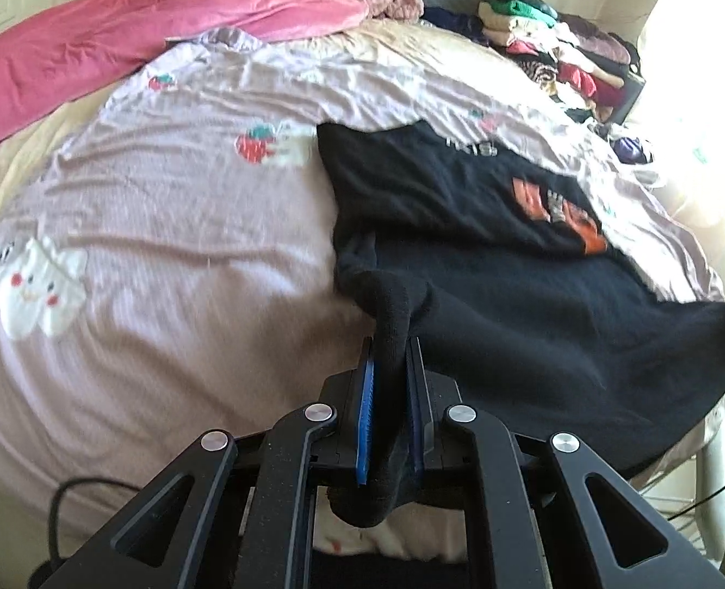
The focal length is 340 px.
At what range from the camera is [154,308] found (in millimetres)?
200

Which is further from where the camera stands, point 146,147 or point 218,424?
point 146,147

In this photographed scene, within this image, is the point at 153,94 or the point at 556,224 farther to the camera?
the point at 153,94

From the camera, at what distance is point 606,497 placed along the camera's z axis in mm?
46

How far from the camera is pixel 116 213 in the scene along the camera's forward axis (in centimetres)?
24.5

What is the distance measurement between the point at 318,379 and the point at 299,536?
158mm

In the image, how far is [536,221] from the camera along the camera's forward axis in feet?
1.09

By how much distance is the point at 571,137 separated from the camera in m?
0.62

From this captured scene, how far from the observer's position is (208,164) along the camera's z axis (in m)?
0.30

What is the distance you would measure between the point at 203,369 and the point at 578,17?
247.8 cm

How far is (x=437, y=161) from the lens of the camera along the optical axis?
355 mm

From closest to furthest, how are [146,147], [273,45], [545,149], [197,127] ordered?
[146,147] < [197,127] < [545,149] < [273,45]

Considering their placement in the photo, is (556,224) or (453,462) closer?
(453,462)

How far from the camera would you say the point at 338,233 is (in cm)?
27.7

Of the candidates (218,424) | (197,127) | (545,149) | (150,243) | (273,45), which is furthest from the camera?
(273,45)

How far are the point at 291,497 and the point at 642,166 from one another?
1.92 m

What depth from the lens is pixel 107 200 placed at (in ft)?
0.82

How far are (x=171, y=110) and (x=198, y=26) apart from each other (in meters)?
0.40

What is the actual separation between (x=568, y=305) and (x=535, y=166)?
0.28 m

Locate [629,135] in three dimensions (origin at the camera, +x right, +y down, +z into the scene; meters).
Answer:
(1.416, -0.827, 1.208)

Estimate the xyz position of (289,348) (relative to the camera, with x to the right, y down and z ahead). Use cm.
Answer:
(-4.6, 3.4, 20.6)

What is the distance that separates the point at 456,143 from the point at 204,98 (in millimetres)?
370

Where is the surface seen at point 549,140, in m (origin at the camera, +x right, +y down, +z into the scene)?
(0.351, -0.288, 0.513)
